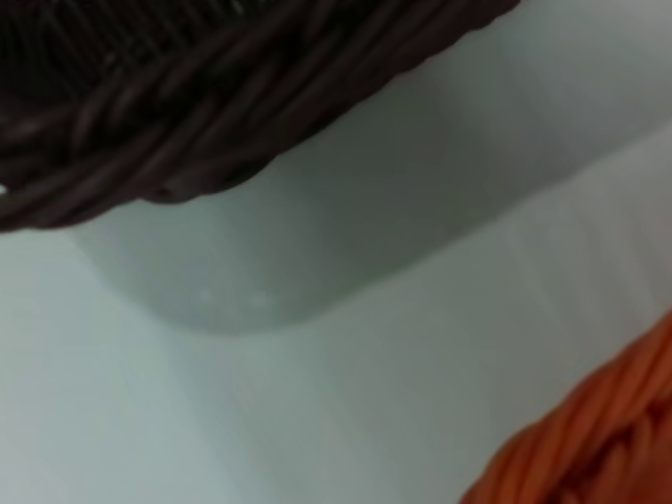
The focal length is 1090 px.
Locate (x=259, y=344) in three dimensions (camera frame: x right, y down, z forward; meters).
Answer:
(-0.017, 0.021, 0.246)

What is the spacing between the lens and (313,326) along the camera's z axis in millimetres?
248

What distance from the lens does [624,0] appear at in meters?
0.270

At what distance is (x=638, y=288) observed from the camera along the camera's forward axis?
251 millimetres

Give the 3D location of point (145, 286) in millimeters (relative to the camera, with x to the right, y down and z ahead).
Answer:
(-43, 8, 248)

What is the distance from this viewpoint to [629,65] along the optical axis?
26.6 cm

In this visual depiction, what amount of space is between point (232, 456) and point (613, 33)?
0.136m

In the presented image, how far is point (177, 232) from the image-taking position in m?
0.252

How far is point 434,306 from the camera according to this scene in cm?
25.0

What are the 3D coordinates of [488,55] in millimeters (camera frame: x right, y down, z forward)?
(36, -47, 265)

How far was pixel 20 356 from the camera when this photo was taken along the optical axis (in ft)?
0.795

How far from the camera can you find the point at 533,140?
0.261m

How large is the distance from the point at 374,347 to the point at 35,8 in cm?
10.7

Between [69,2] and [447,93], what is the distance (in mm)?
88

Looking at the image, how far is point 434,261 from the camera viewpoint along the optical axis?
0.830 ft

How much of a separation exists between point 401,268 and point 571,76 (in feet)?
0.204

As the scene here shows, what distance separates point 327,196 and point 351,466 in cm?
6.3
